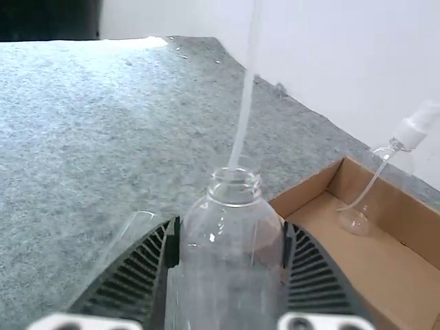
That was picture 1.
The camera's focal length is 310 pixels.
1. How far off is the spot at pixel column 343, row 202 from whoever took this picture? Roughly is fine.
0.35 metres.
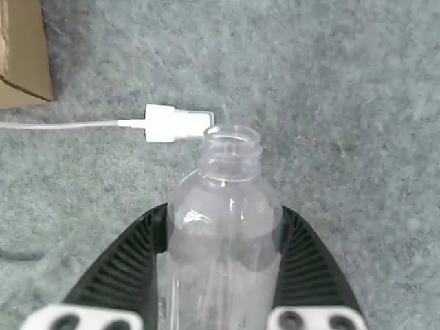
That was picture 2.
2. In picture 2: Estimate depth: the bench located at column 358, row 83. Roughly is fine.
0.21 metres.
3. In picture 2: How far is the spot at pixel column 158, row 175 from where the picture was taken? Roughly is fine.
0.21 metres.
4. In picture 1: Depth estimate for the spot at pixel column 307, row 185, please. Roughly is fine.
0.31 metres.
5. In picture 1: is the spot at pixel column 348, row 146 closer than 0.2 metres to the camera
No.
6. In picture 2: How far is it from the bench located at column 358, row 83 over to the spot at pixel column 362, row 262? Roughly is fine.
0.12 metres.
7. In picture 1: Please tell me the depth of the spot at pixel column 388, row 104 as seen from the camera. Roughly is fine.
0.46 metres.
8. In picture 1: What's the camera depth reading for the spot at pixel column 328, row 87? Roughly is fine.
0.53 metres.
